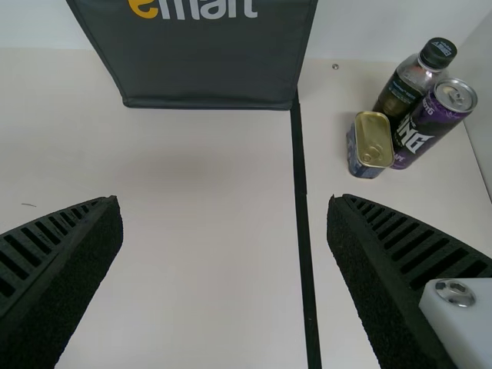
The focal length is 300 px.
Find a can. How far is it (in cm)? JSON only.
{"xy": [448, 103], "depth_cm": 36.7}
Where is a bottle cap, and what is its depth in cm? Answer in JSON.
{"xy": [440, 51], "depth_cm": 38.4}
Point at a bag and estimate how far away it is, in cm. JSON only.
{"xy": [174, 54], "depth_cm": 41.5}
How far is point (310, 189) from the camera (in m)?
0.47
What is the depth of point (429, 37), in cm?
55.1
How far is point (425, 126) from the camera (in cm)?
39.7
